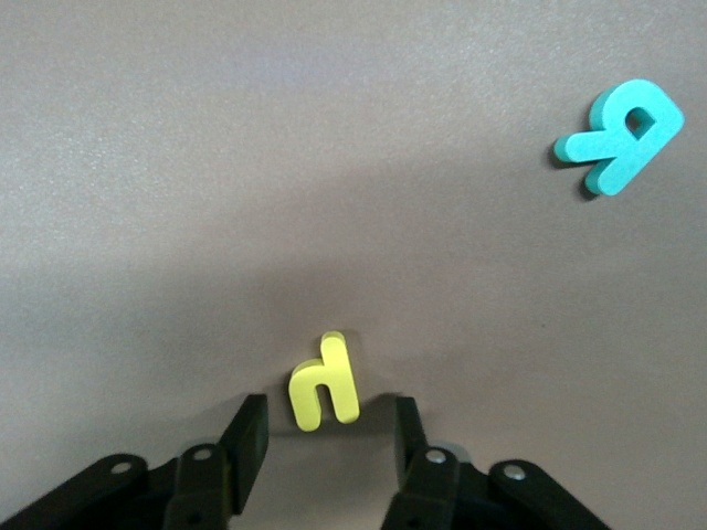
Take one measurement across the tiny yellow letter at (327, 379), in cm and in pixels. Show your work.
Physical span ≈ 2.4 cm
Edges: (287, 389), (353, 374)
Apparent span = √((353 - 287)² + (389 - 374)²) = 68 px
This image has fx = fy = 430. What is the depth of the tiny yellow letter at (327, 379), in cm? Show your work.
Distance from the camera = focal length · physical span / apparent span = 430 · 2.4 / 68 = 15.2 cm
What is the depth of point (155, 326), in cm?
15.3
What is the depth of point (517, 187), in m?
0.147
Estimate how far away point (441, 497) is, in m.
0.097
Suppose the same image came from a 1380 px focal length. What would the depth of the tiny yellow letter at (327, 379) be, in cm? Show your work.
Distance from the camera = focal length · physical span / apparent span = 1380 · 2.4 / 68 = 48.7 cm
